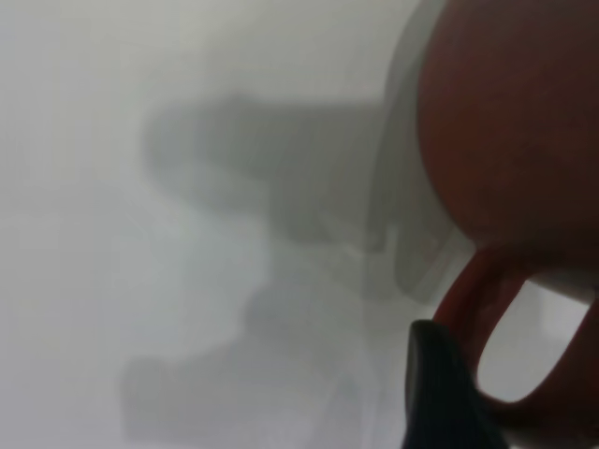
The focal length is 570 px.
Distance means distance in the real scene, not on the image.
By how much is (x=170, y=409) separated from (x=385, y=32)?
5.37 inches

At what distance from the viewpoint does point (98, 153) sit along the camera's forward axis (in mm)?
175

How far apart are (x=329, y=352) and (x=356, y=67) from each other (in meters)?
0.090

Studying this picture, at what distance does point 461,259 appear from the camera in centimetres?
18.4

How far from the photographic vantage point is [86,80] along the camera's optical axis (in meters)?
0.172

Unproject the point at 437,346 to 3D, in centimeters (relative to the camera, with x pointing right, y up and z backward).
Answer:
(2.5, -2.2, -11.0)

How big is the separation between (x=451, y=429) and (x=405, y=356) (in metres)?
0.105

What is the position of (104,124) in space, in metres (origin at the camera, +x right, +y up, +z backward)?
(-0.061, 0.032, -0.174)

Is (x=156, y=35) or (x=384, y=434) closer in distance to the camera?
(x=156, y=35)

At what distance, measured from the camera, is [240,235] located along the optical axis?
0.590 feet

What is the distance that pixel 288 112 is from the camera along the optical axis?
175 millimetres

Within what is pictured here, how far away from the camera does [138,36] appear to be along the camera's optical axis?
0.561 feet

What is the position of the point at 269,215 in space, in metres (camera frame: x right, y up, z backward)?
(-0.012, 0.005, -0.180)

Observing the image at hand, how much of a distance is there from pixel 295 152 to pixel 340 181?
17 millimetres

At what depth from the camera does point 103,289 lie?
0.181 meters

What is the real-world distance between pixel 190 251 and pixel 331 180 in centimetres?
5.0

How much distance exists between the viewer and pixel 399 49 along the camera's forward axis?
6.87 inches

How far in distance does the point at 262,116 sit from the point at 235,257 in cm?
4.5

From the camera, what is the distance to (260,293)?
183mm
